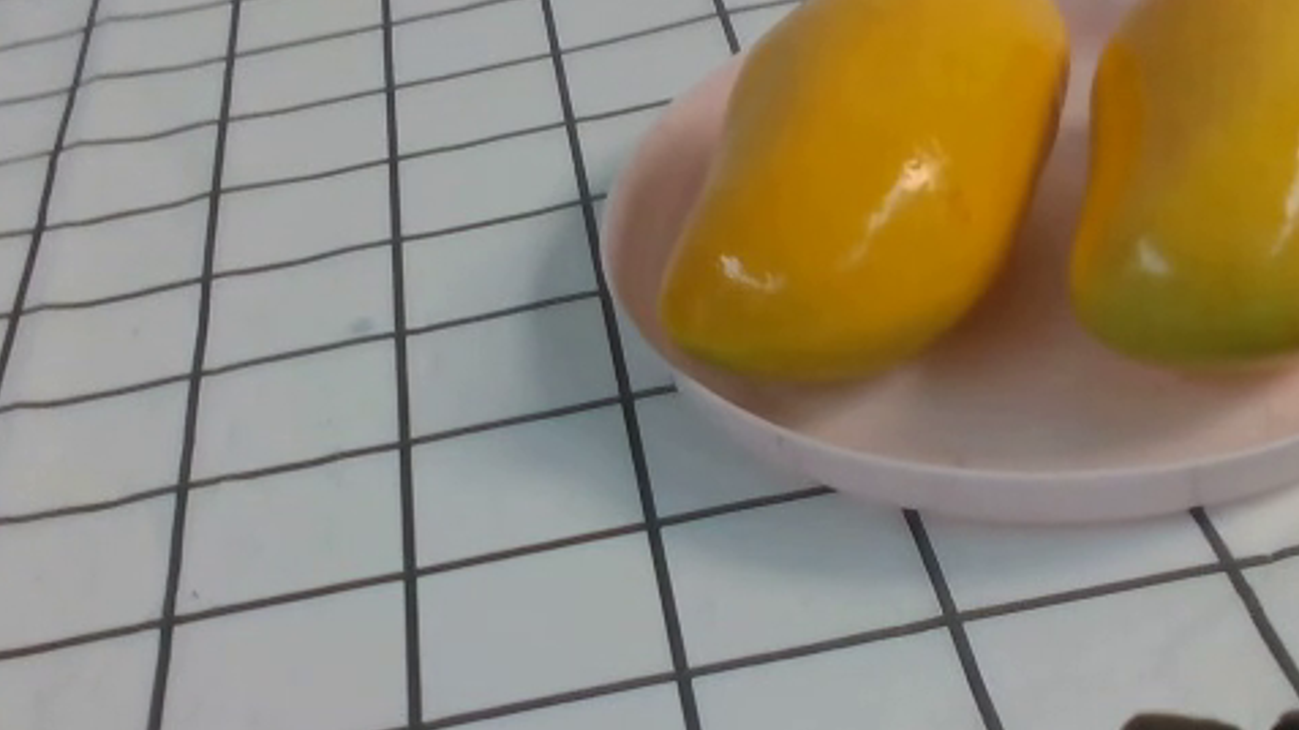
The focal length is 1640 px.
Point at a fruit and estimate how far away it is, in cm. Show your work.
Location: (894, 113)
Edges: (727, 113), (1019, 219)
Apparent size = √((1019 − 727)² + (219 − 113)²) = 311 px
Real size ≈ 6.1 cm
Depth = focal length × real size / apparent size = 1640 × 6.1 / 311 = 32.2 cm
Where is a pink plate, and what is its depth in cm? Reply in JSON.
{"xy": [1019, 420], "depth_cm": 31.6}
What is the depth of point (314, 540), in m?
0.328
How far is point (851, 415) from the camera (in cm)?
32.6
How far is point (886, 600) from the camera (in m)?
0.290
